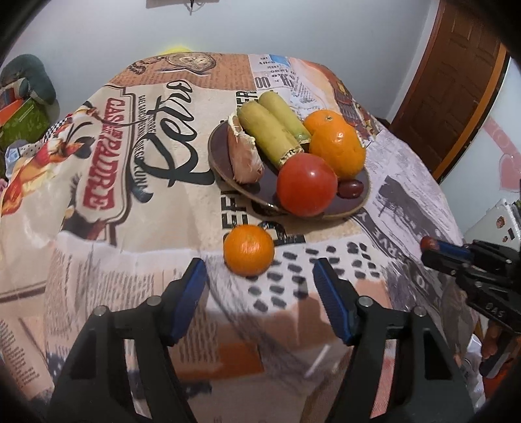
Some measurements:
Prompt: Say which is more distant from the camera: the tomato seen at (306, 183) or the dark grape seen at (350, 188).
A. the dark grape
B. the tomato
Response: A. the dark grape

Prompt: Would you say the loose mandarin seen at (248, 249) or the dark round plate seen at (218, 156) is farther from the camera?
A. the loose mandarin
B. the dark round plate
Response: B. the dark round plate

Prompt: Looking at this photo, what's the depth of the printed newspaper-pattern cloth seen at (130, 162)?
A. 31 cm
B. 19 cm
Response: B. 19 cm

Prompt: distance from the dark grape seen at (350, 188) to the tomato seen at (306, 183)?
A. 13 cm
B. 6 cm
C. 9 cm
D. 20 cm
Response: C. 9 cm

Prompt: To pick up the loose mandarin seen at (248, 249), how wide is it across, in centimeters? No need to be exact.
Response: 4 cm

Prompt: How far from the loose mandarin seen at (248, 249) is the printed newspaper-pattern cloth seen at (130, 162)?
A. 6 cm
B. 17 cm
C. 10 cm
Response: B. 17 cm

